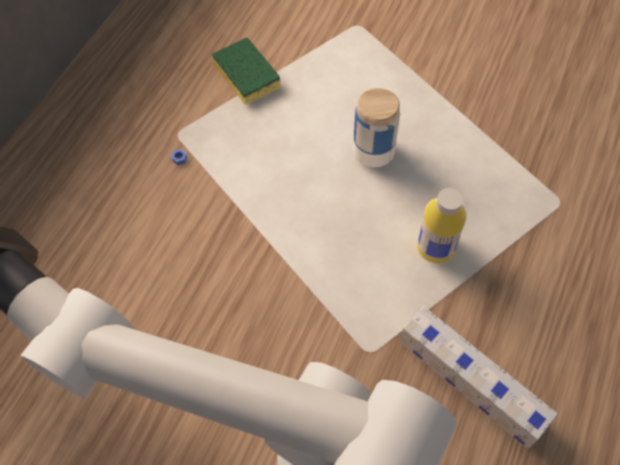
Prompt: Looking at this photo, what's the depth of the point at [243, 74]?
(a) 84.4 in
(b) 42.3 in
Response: (b) 42.3 in

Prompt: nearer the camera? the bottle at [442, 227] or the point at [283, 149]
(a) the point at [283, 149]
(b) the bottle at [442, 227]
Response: (b) the bottle at [442, 227]

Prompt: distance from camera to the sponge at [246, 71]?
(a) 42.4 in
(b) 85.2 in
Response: (a) 42.4 in

